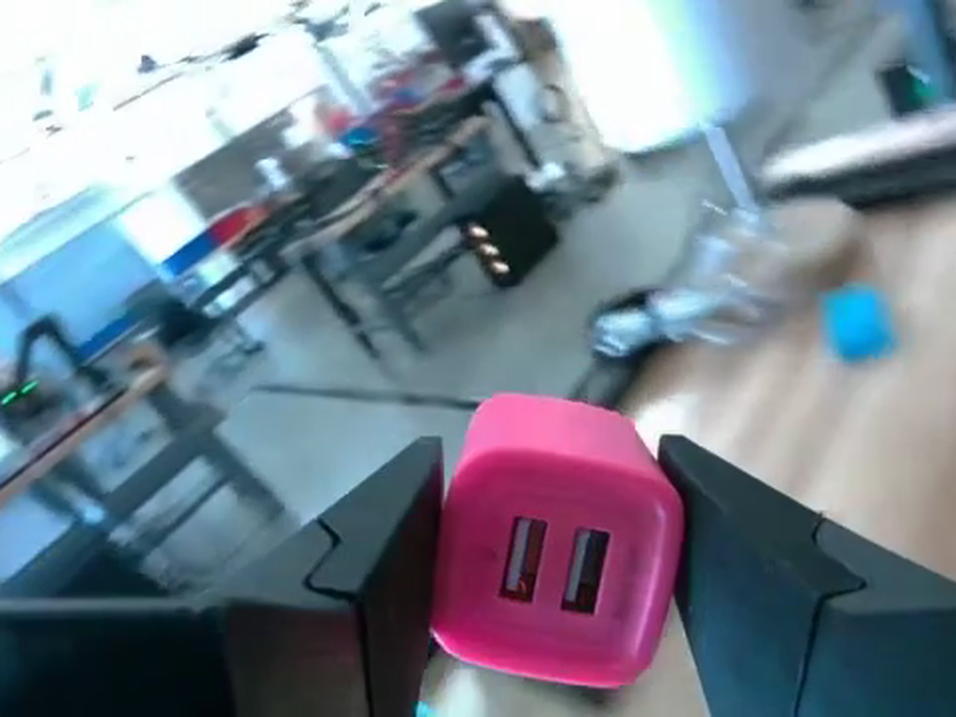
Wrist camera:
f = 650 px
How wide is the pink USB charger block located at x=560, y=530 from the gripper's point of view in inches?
Around 1.3 inches
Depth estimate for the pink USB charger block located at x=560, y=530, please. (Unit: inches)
Around 3.5 inches
